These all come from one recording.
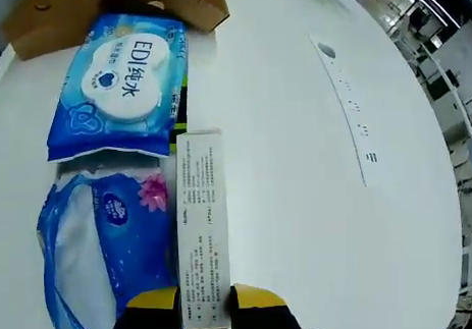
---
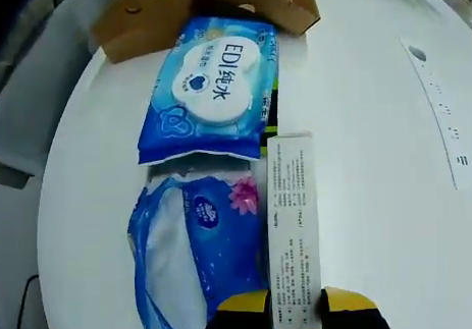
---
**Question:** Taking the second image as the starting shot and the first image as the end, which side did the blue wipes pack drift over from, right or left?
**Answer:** right

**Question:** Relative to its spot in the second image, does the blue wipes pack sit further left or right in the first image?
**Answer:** left

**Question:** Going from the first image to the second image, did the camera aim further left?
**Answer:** yes

